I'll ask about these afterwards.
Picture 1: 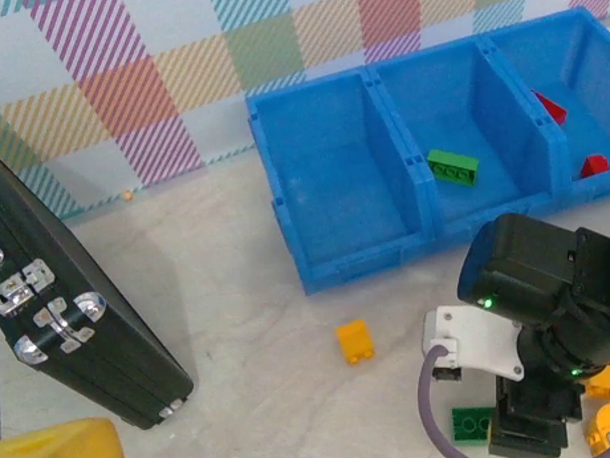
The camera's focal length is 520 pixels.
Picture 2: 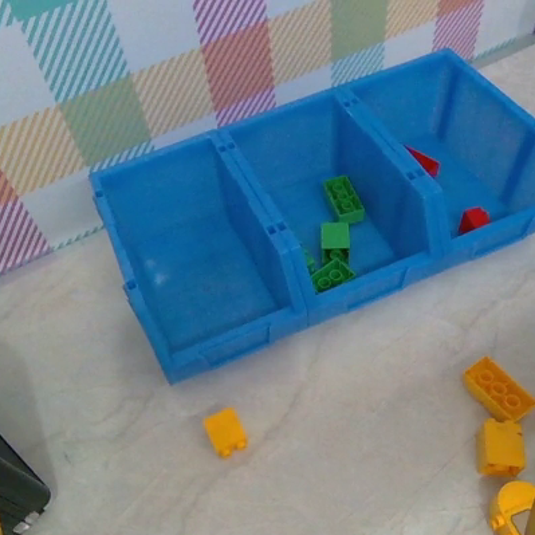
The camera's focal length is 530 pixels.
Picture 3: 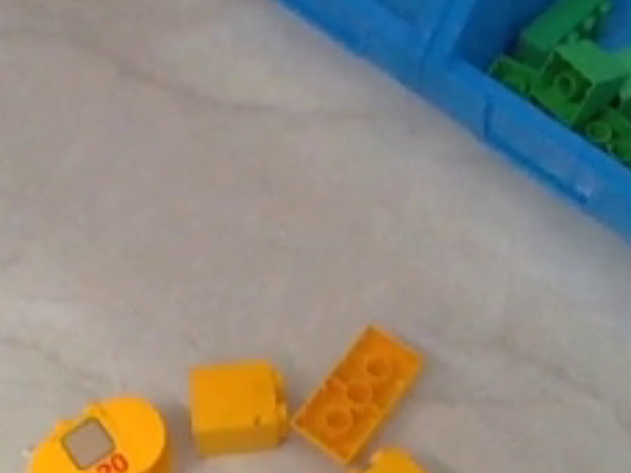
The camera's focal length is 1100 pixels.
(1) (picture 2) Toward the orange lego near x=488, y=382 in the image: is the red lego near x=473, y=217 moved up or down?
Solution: Down.
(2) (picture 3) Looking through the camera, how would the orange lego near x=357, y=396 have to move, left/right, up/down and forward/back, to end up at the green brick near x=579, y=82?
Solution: Right by 12.4 cm, up by 14.9 cm and forward by 6.6 cm.
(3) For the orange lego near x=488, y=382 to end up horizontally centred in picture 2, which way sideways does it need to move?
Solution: Left.
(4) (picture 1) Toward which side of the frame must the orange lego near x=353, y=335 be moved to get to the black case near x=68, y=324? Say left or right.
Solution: Left.
